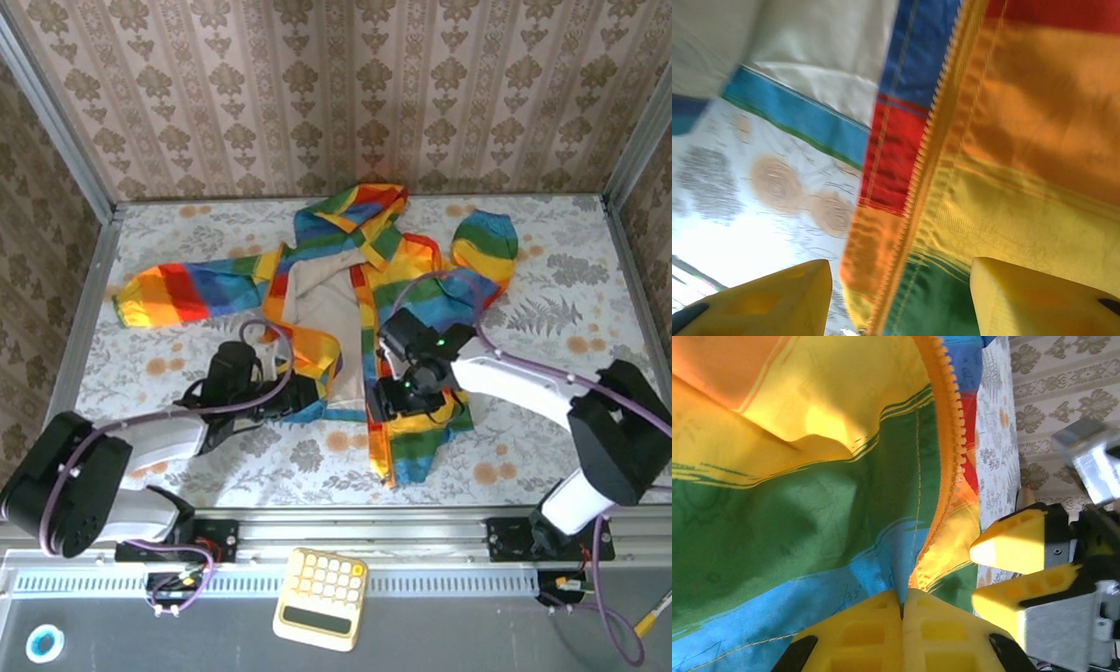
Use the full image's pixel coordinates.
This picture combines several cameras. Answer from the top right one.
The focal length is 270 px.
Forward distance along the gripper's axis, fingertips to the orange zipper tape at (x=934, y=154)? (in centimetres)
4.5 cm
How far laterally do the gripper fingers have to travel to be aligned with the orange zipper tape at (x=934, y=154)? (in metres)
right by 0.016 m
